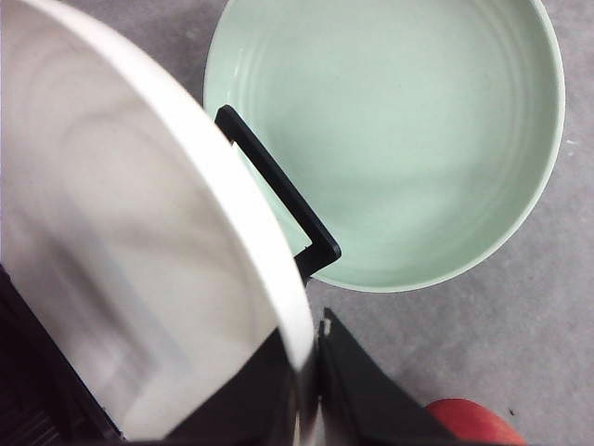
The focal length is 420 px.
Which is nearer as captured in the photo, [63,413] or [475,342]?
[63,413]

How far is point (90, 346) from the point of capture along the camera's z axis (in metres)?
0.179

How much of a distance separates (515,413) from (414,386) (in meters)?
0.090

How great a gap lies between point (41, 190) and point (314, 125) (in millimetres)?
158

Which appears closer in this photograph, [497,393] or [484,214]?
[484,214]

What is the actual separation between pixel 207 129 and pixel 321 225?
0.151 meters

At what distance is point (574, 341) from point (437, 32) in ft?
0.975

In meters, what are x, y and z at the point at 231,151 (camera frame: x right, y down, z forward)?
(-0.017, -0.016, 0.095)

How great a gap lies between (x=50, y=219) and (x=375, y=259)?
6.99 inches

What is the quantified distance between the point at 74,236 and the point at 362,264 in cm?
16.5

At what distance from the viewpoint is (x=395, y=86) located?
242 mm

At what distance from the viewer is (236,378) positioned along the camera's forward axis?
8.8 cm

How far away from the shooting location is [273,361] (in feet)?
0.310

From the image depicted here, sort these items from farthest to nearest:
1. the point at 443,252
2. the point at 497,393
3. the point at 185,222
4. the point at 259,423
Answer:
the point at 497,393
the point at 443,252
the point at 185,222
the point at 259,423

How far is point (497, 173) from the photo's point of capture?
0.221 meters

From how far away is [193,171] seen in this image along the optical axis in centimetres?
13.4

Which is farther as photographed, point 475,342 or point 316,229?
point 475,342

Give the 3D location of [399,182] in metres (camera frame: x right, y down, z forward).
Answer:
(0.055, -0.024, 0.255)

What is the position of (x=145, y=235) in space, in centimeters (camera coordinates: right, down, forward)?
(-6.0, 0.5, 15.4)

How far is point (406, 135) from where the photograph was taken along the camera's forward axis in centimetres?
24.7

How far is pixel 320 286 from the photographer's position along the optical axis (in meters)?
0.309

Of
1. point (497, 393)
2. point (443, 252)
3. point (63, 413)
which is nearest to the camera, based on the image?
point (63, 413)

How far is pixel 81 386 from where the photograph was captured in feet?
0.590
